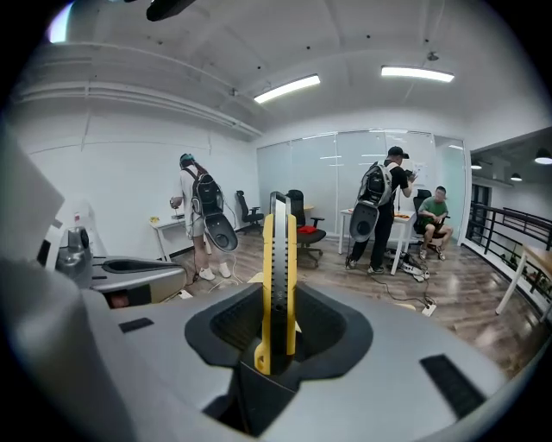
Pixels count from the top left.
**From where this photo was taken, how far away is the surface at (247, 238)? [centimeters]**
310.8 cm

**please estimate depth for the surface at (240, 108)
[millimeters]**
2869 mm

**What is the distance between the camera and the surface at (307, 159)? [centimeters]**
298.8 cm

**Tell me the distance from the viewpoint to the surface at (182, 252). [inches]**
91.7 in

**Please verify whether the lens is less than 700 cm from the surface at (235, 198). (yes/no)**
yes

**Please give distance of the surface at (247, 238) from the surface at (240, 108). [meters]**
3.553 m

